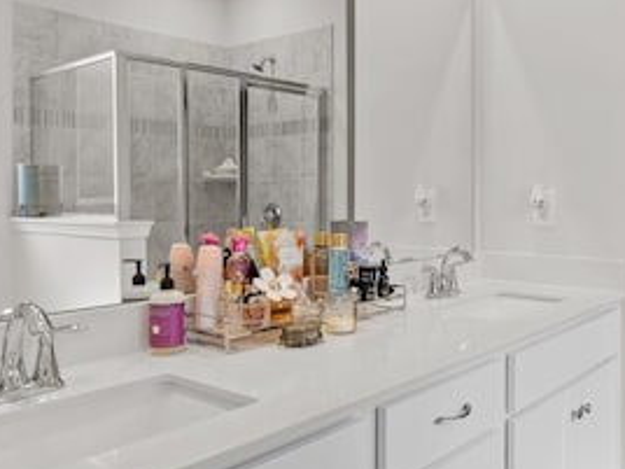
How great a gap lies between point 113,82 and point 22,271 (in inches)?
16.2

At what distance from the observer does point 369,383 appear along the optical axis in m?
1.17

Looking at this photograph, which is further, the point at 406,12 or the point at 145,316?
the point at 406,12

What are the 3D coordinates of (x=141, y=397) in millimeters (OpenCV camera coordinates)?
(-293, 290, 1305)

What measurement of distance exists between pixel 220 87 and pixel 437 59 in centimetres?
90

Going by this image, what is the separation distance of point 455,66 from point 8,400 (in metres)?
1.70

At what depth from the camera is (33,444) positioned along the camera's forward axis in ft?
3.84

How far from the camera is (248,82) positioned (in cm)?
170

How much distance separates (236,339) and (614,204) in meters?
1.27

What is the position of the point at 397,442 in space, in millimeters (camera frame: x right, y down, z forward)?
(155, 360, 1192)

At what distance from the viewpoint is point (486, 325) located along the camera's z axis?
1.67m

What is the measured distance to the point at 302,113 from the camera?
1.84 m

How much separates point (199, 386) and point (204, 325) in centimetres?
30

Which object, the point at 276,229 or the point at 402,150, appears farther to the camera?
the point at 402,150

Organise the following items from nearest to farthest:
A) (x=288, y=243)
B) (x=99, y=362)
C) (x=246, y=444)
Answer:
(x=246, y=444) → (x=99, y=362) → (x=288, y=243)

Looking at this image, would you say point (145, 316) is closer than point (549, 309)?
Yes

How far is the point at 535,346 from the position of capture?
1.57m

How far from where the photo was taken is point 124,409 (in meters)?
1.29

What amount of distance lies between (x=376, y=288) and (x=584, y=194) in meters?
0.78

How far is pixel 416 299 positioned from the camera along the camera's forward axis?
2.13m

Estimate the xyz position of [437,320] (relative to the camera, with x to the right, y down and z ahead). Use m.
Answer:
(0.34, 0.23, 1.79)

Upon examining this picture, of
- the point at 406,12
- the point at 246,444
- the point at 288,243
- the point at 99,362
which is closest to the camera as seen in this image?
the point at 246,444

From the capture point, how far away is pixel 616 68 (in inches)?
79.0
